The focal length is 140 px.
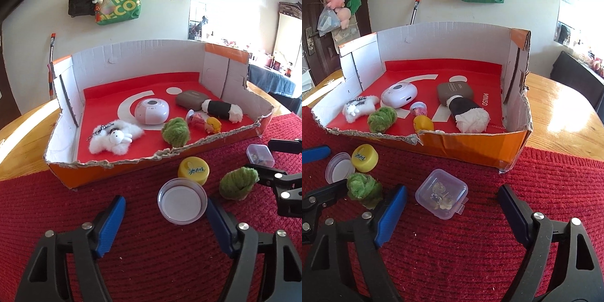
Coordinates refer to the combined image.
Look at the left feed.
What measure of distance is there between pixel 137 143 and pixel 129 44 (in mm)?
209

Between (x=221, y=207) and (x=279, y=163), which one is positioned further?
(x=279, y=163)

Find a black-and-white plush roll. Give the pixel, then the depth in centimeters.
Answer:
[222,110], 18.5 centimeters

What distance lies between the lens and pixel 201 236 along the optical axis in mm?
97

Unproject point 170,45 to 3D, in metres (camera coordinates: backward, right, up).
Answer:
(-0.238, 0.035, 0.223)

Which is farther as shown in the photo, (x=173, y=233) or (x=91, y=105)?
(x=91, y=105)

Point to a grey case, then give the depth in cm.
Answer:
(189, 100), 21.7 cm

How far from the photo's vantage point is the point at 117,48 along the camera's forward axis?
219 mm

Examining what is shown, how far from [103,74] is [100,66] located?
20 millimetres

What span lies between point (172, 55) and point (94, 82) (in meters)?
0.169

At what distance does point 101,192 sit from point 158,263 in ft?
0.276

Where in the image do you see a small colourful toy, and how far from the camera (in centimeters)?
(209,122), 16.4 centimeters

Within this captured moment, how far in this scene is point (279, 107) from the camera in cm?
27.5

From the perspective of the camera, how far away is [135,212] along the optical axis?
0.380 ft

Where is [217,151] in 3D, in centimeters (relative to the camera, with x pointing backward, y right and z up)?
(-15.9, 7.9, 0.0)

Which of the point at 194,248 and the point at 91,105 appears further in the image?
the point at 91,105

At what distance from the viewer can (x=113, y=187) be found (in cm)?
13.4

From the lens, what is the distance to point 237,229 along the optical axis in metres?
0.060

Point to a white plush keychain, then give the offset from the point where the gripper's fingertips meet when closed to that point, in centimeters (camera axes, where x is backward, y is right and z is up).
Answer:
[115,139], offset (-1.5, -4.9, 5.6)

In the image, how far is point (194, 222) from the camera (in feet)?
0.346

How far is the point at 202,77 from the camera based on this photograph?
29.2 cm
